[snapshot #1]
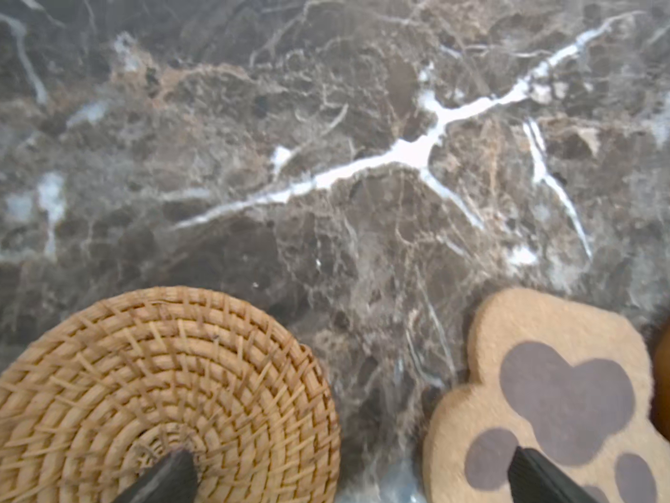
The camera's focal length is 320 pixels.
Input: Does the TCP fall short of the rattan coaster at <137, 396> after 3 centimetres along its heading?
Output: no
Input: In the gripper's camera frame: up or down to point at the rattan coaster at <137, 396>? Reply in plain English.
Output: Up from the camera's view.
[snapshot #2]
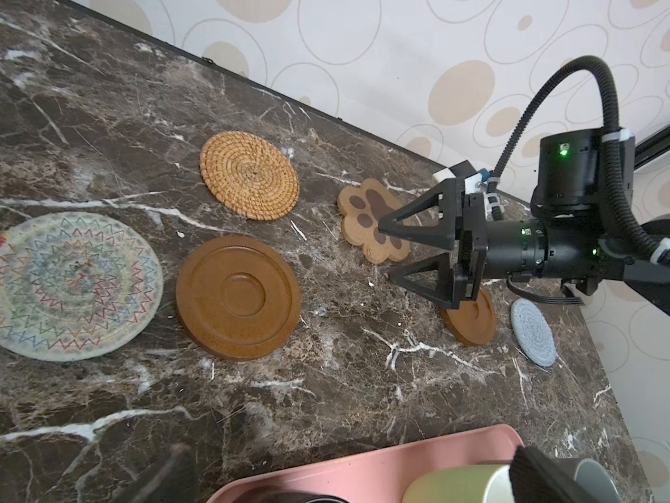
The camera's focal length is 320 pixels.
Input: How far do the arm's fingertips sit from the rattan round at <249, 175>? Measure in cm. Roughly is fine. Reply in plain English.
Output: approx 32 centimetres
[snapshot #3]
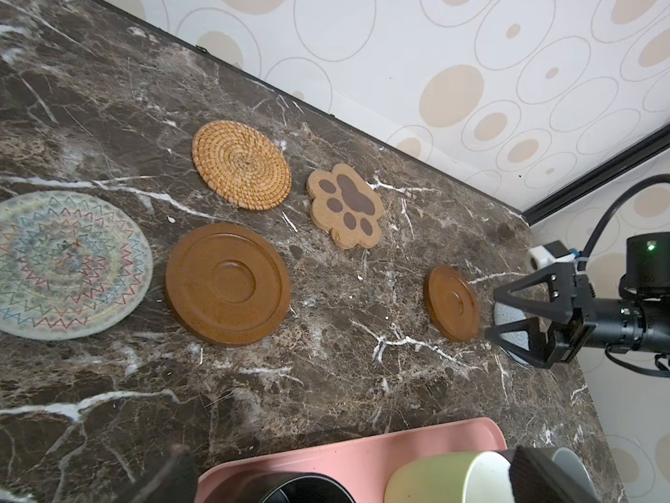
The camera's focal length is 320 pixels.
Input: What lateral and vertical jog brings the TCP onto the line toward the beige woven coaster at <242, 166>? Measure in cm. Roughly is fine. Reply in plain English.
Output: It needs 12 centimetres to the left and 4 centimetres up.
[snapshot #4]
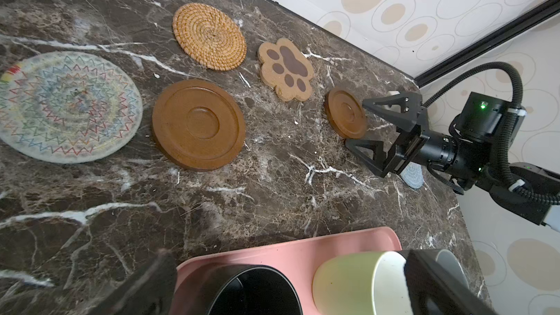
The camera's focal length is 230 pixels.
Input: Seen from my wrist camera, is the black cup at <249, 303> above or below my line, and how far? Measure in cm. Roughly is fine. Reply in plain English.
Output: About 16 centimetres down.
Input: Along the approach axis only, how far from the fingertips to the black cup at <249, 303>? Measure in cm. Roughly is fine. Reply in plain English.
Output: Around 8 centimetres to go.
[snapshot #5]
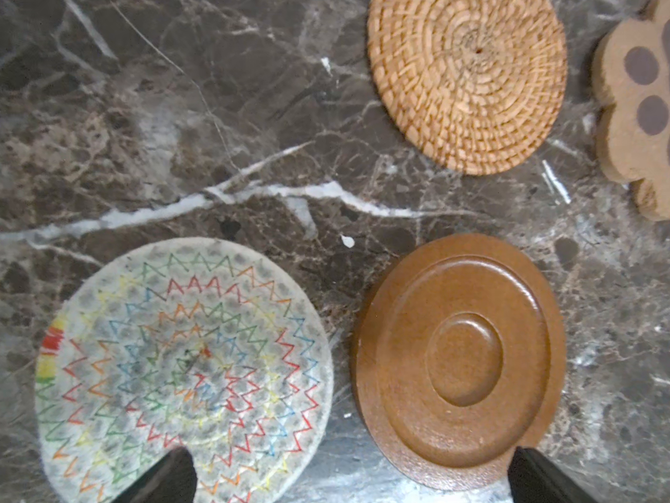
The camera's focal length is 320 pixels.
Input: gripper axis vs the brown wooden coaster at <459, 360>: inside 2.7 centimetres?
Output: no
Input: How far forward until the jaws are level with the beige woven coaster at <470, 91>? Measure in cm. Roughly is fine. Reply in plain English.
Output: The beige woven coaster at <470, 91>: 11 centimetres.
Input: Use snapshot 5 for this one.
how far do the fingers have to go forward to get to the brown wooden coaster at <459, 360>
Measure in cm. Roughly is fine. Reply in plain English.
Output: It's 6 centimetres.
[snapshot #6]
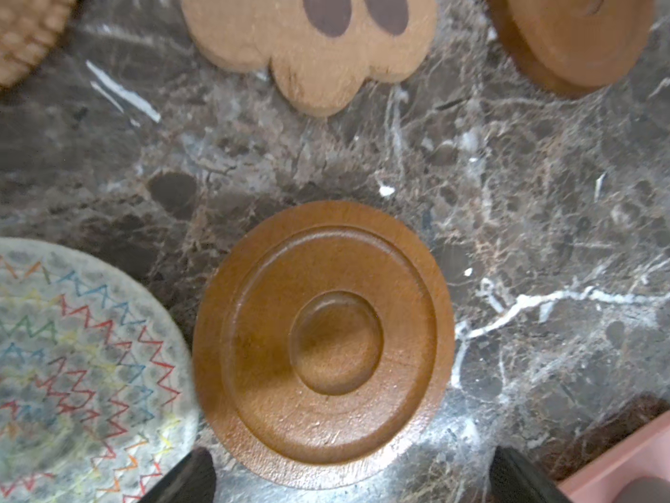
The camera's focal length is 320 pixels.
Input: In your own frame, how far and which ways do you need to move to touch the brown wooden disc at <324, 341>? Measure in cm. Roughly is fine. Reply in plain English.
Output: Roughly 1 centimetre to the left, 1 centimetre up and 5 centimetres forward.
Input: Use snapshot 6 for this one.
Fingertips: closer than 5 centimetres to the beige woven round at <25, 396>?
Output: no
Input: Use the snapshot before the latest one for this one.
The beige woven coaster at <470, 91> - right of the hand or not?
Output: yes
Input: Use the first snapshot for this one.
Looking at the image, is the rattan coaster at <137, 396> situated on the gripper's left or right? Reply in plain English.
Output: Hmm, left.
